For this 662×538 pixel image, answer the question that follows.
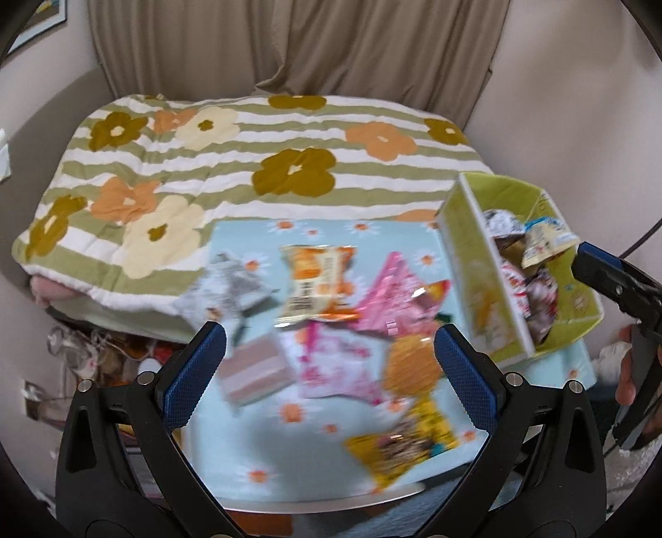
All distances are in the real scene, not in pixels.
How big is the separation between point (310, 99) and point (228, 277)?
1.081m

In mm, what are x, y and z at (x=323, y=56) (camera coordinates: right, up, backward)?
(-39, 1000, -1003)

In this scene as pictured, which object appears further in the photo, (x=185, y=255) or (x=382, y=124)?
(x=382, y=124)

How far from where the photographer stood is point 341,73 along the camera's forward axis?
3.771 ft

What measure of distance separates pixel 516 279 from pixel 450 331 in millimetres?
330

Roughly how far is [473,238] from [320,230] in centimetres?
25.6

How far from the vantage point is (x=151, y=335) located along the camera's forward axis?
2.124 ft

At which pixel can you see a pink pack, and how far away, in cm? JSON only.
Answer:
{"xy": [393, 296], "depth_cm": 32.4}

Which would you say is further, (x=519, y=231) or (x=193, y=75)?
(x=193, y=75)

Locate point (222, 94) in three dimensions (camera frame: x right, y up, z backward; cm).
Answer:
(-62.2, 91.6, -115.4)

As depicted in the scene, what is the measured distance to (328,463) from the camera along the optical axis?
0.240 metres

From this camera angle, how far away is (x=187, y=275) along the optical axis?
1.777ft

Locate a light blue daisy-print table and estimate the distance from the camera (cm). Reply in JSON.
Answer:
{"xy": [290, 451], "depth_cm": 24.5}

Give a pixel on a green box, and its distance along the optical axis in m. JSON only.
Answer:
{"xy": [468, 269], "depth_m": 0.359}

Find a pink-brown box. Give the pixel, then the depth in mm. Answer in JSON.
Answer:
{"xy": [255, 373], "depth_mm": 268}

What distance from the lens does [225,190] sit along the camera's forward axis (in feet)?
2.317

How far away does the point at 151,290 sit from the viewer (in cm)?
50.2

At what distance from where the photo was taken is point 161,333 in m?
0.636

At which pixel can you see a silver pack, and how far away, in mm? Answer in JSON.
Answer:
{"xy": [226, 290], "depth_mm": 291}

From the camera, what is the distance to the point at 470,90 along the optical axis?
1.097m

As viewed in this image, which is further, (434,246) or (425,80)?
(425,80)

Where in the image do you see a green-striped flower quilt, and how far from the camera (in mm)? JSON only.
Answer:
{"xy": [248, 153], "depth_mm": 826}

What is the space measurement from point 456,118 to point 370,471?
169.7 cm
